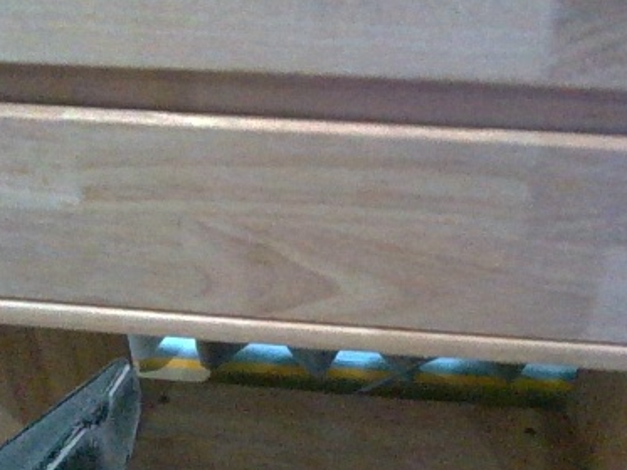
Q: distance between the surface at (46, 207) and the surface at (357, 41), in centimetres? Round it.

About 21 cm.

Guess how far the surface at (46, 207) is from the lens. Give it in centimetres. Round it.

About 40 cm.

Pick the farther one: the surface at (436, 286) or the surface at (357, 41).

The surface at (436, 286).

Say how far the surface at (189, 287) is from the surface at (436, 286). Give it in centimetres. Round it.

About 15 cm.

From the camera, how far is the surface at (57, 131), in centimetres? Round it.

About 38 cm.

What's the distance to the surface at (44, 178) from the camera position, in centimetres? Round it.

About 39 cm.

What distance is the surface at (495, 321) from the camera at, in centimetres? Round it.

About 40 cm.

